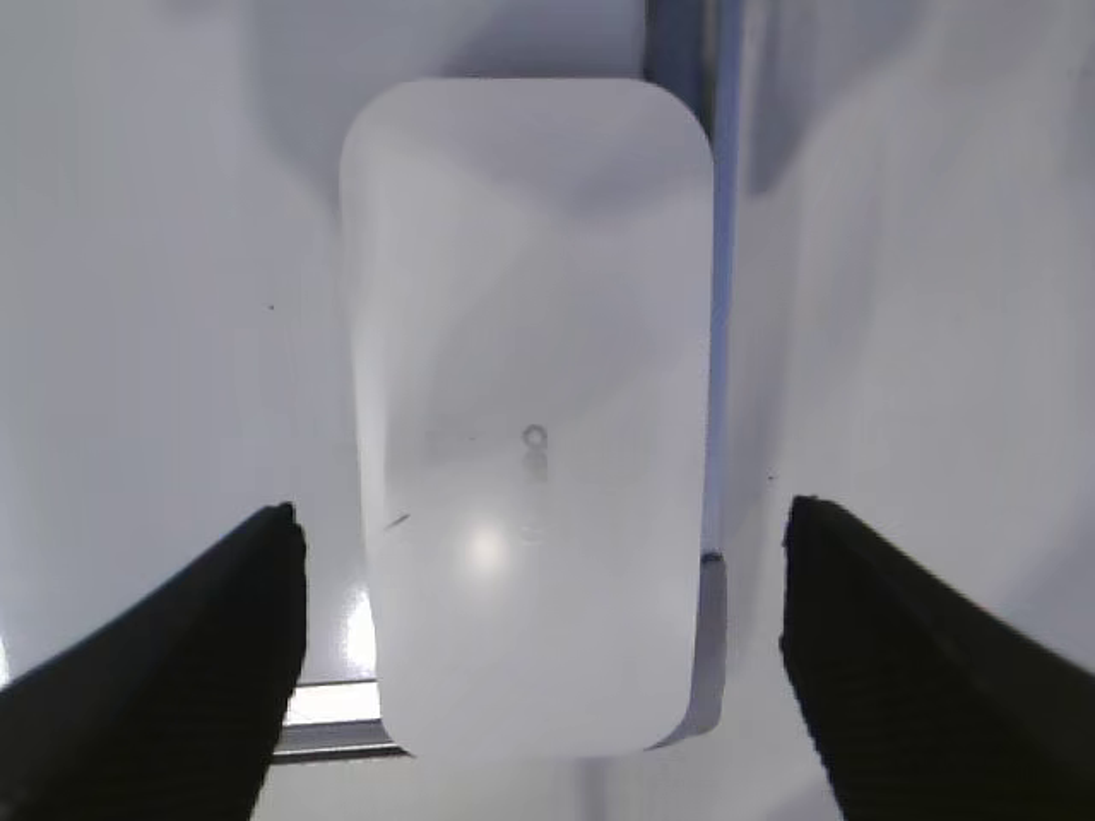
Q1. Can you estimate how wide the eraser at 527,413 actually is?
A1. 5.9 cm

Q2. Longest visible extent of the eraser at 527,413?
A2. 12.9 cm

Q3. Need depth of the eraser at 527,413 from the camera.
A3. 14.3 cm

